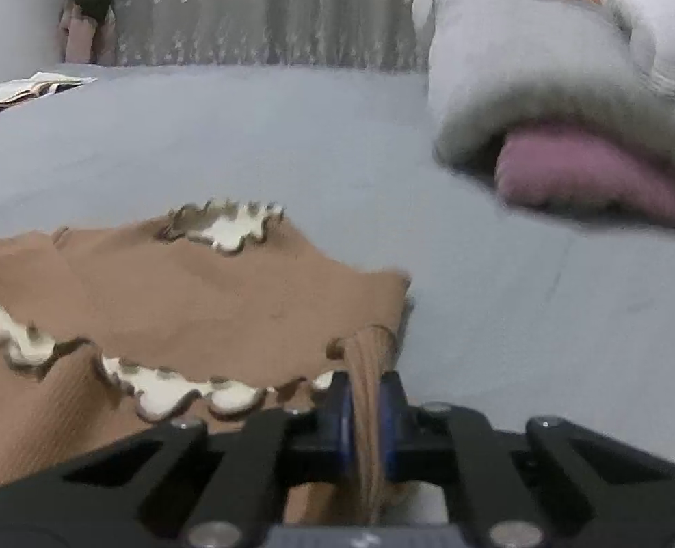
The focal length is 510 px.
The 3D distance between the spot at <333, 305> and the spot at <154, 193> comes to 0.288m.
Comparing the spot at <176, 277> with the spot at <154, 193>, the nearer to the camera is the spot at <176, 277>.
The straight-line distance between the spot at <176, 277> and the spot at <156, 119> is 0.577m.
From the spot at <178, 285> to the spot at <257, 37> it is 2.222m.
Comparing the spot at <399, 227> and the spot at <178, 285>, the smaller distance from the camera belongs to the spot at <178, 285>.
